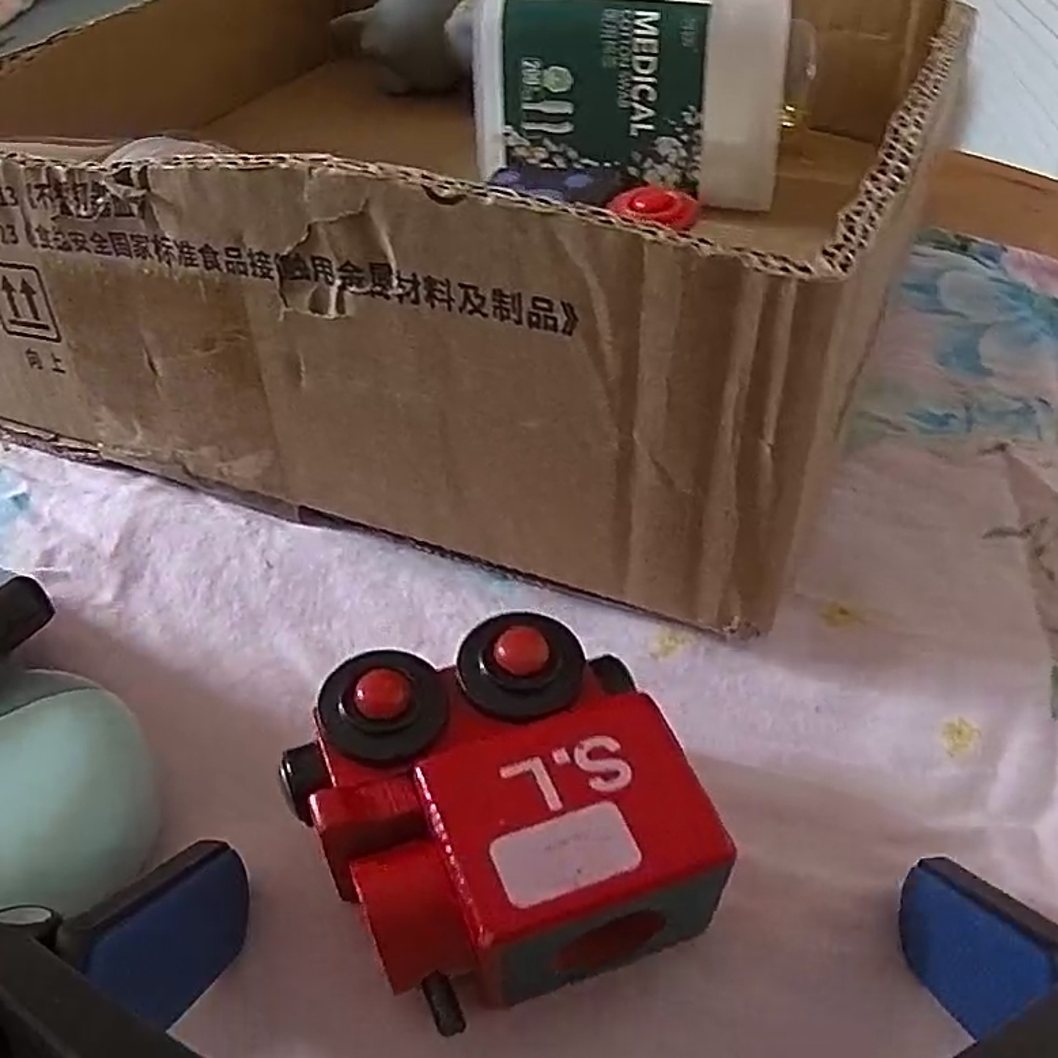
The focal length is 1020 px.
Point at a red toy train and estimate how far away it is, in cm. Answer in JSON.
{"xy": [532, 850], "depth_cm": 12.7}
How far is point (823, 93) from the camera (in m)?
0.32
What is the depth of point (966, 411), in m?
0.23
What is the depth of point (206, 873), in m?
0.12
